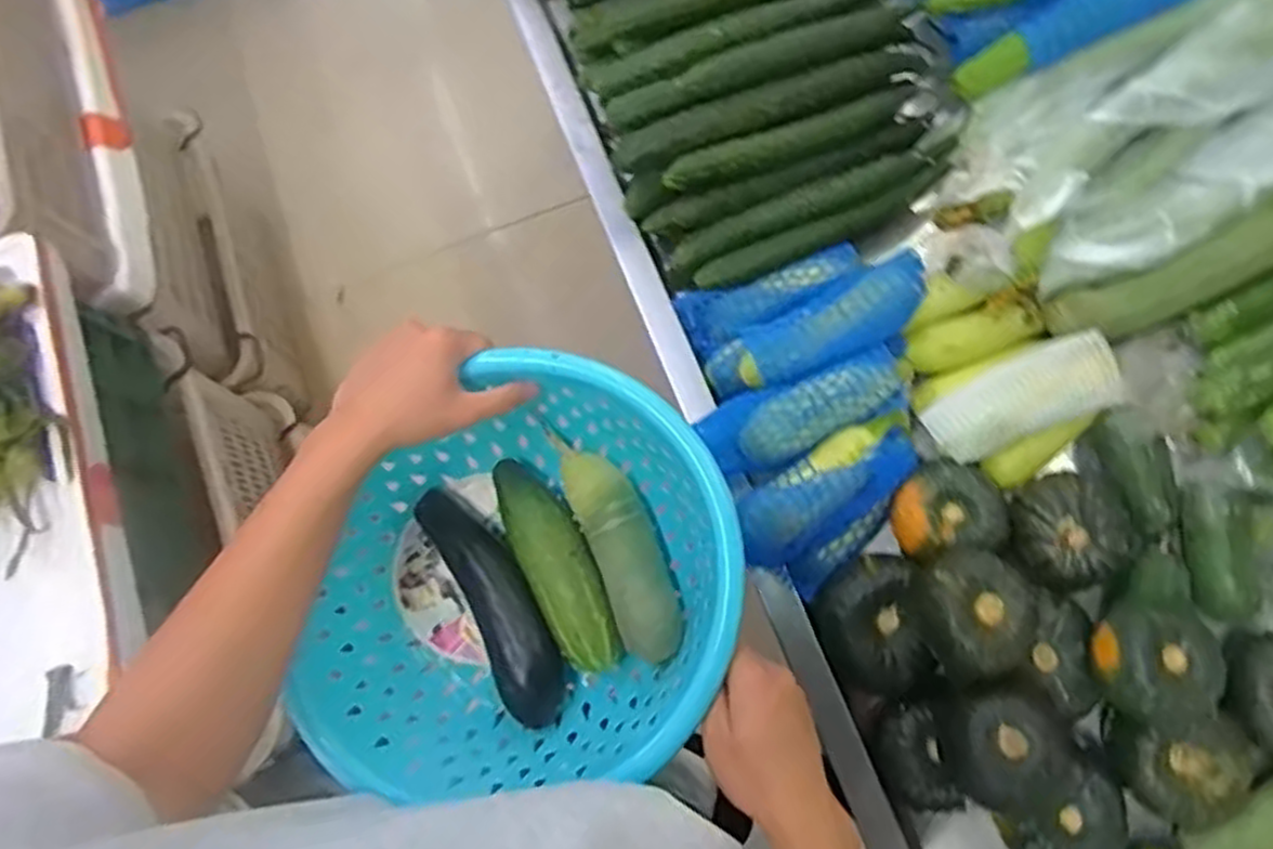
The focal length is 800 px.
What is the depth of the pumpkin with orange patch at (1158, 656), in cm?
68.0
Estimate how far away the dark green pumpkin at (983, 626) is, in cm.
70.3
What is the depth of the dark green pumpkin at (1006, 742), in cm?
67.8
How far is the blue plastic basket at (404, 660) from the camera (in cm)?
59.0
